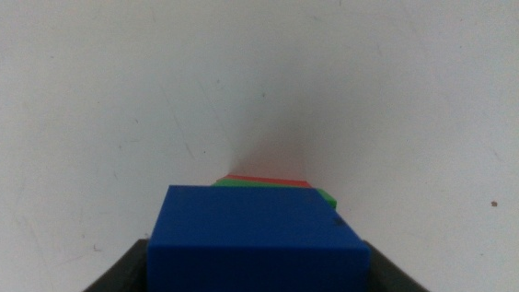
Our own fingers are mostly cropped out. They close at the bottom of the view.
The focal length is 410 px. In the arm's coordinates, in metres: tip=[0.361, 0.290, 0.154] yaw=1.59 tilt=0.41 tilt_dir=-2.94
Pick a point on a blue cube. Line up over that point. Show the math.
Blue cube: pixel (258, 258)
Going straight down, the gripper lands at: (244, 280)
Error right in the image ≈ 0.004 m
Error up in the image ≈ 0.008 m
Image right, in the arm's axes = (cos(yaw), sin(yaw)) = (cos(1.59), sin(1.59)) = (-0.019, 1.000)
Image up, in the arm's axes = (-sin(yaw), cos(yaw)) = (-1.000, -0.019)
Move = error right * image right + error up * image up = 0.004 * (-0.019, 1.000) + 0.008 * (-1.000, -0.019) = (-0.008, 0.004) m
Target = tip + move = (0.361, 0.290) + (-0.008, 0.004) = (0.353, 0.294) m
Length of the move = sqrt((-0.008)^2 + 0.004^2) = 0.009 m
Lined up before the move (within 0.02 m)? 0.009 < 0.02, so yes
